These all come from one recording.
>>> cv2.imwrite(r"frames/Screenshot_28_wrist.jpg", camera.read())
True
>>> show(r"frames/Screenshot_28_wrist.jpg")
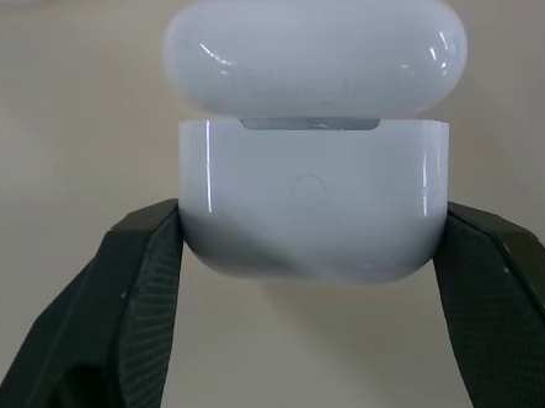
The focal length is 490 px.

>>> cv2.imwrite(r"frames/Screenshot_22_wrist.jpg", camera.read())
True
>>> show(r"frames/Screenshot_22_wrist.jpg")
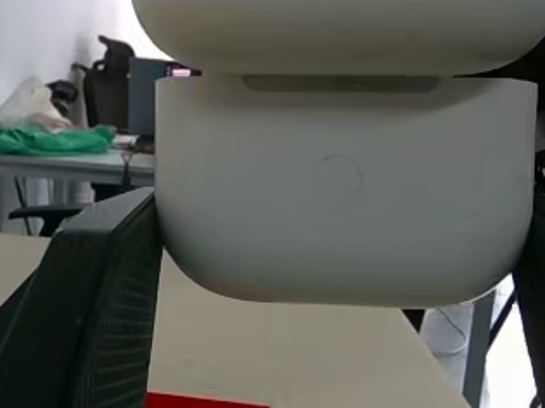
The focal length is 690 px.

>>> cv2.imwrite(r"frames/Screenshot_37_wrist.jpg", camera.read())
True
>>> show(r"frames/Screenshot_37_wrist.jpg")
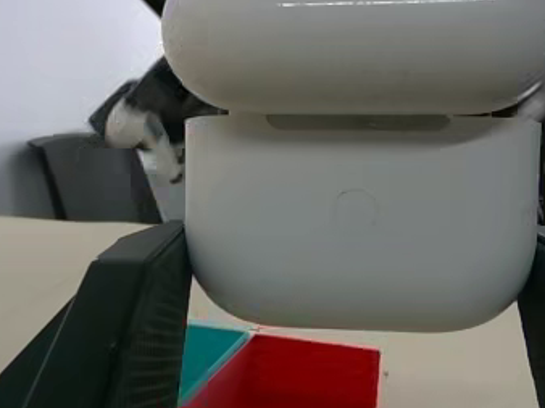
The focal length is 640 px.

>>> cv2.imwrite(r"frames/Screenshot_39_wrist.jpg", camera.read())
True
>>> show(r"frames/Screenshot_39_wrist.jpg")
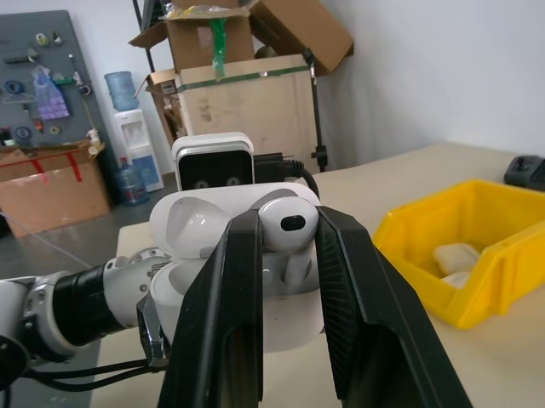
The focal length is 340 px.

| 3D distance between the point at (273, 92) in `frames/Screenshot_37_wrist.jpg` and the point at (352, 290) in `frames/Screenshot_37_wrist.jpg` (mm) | 29 |
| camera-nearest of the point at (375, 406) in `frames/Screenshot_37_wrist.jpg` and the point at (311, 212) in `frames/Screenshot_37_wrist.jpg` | point at (311, 212) in `frames/Screenshot_37_wrist.jpg` |
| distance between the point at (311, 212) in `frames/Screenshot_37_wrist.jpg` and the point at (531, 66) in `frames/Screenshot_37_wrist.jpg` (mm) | 34 |
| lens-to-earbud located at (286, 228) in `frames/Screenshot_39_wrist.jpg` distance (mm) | 94 |
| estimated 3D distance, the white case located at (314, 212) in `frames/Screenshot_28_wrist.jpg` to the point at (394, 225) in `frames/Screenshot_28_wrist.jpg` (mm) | 14 |
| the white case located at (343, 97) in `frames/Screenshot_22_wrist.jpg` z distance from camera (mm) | 88 |
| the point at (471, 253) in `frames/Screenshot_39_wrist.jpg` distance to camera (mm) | 362 |
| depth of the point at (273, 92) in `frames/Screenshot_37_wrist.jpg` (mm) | 80 |
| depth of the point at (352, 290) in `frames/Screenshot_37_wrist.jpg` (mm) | 87 |
